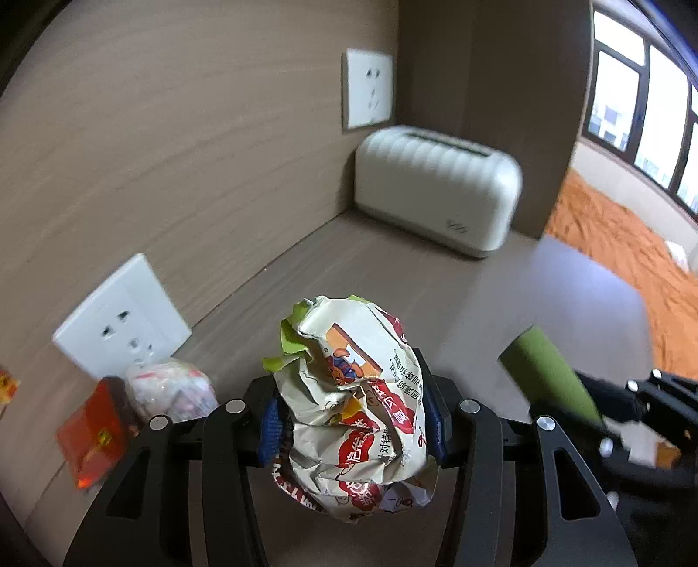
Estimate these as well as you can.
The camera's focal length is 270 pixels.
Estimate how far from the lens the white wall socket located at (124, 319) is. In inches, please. 5.0 inches
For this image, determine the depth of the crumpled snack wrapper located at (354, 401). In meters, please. 0.073 meters
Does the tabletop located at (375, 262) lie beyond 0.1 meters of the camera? yep
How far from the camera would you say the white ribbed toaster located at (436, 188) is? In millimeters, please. 225 millimeters
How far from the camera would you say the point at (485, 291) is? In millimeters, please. 223 millimeters
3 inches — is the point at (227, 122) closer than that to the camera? nope
